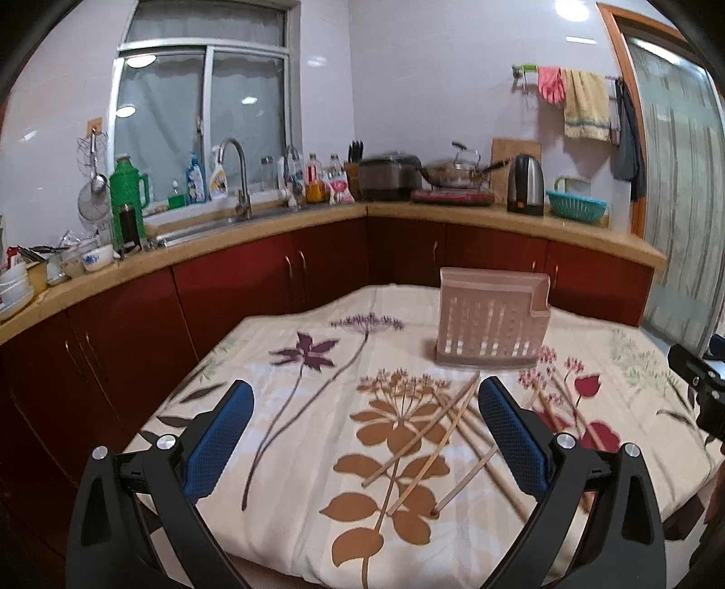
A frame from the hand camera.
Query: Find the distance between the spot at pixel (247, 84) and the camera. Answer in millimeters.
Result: about 1180 mm
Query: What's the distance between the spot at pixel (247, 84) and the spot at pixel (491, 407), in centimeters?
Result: about 191.9 cm
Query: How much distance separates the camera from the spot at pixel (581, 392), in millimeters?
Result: about 333 mm
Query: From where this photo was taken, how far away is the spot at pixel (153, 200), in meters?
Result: about 1.035 m
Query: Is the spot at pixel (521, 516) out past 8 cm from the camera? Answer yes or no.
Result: yes
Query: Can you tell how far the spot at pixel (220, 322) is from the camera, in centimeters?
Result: about 75.5 cm
